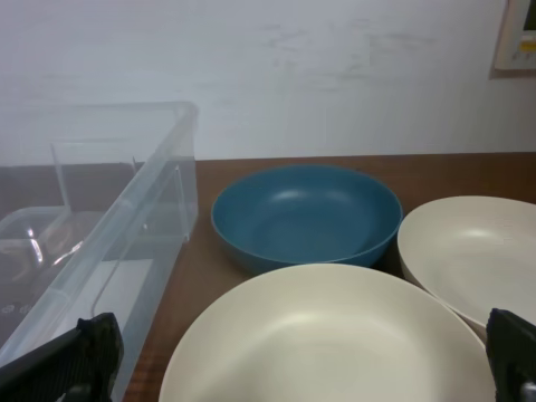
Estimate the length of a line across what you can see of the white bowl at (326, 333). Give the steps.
Real size: about 18.7 cm
Opposite edges: (187, 332), (472, 332)
Size in pixels = 472 - 187 = 285 px
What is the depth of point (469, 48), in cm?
51.9
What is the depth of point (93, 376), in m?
0.085
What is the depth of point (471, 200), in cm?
39.5
